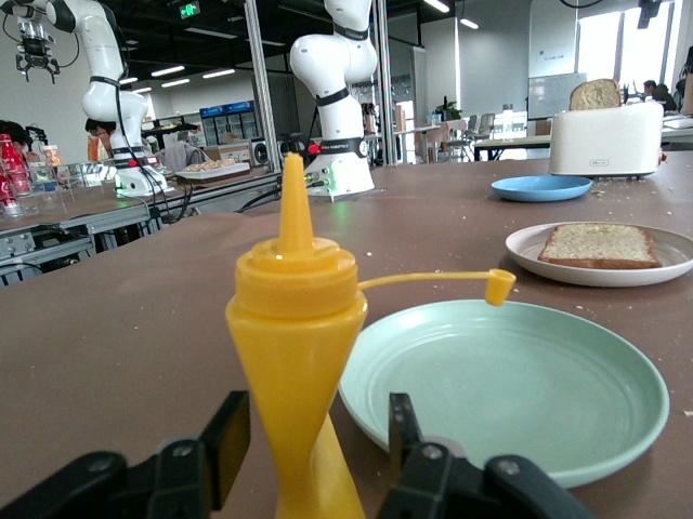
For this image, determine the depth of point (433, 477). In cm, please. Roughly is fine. approximately 10cm
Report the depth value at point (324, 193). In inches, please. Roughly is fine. approximately 43in
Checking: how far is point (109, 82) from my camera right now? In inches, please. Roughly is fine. approximately 59in
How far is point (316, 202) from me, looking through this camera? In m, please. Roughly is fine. approximately 1.09m
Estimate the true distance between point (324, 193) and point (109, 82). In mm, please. approximately 1013mm
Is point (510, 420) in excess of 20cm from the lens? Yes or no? yes
